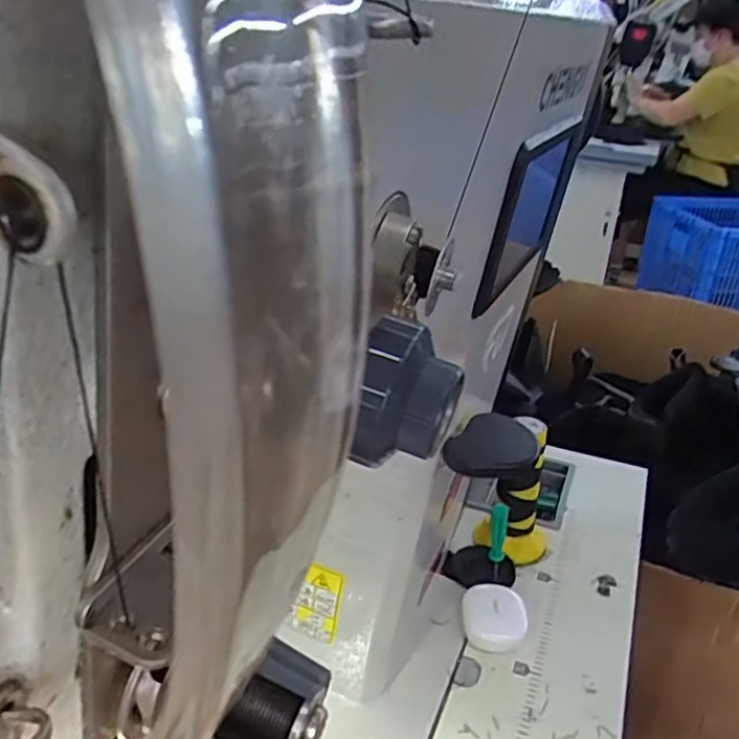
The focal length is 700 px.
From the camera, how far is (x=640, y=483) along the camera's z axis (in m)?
0.70

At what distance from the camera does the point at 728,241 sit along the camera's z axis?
2.24 m

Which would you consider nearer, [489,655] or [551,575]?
[489,655]

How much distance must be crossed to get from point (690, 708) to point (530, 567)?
315 mm

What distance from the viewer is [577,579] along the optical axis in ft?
1.91

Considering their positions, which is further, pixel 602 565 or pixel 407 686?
pixel 602 565

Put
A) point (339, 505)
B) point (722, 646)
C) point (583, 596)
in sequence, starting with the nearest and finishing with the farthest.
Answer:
point (339, 505)
point (583, 596)
point (722, 646)

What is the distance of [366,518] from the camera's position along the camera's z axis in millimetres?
393

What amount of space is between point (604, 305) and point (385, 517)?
1098mm

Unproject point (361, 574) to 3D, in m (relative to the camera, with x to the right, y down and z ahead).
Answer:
(-0.005, 0.120, 0.413)

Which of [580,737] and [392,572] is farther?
[580,737]

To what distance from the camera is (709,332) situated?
1440 mm

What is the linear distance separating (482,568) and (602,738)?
142 millimetres

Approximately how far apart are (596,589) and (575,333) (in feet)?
2.97

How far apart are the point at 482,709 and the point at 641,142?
8.487ft

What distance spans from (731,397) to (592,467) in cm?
21.6

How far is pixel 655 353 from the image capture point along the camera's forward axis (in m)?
1.47

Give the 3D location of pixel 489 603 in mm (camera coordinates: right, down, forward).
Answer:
(90, 175, 526)

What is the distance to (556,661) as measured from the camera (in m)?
0.51

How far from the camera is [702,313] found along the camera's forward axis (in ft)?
4.62

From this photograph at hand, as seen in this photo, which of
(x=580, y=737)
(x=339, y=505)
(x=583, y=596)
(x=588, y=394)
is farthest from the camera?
(x=588, y=394)

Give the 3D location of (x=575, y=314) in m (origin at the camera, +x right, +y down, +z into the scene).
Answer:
(0.401, -0.107, 1.367)

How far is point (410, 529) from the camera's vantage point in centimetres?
38.8
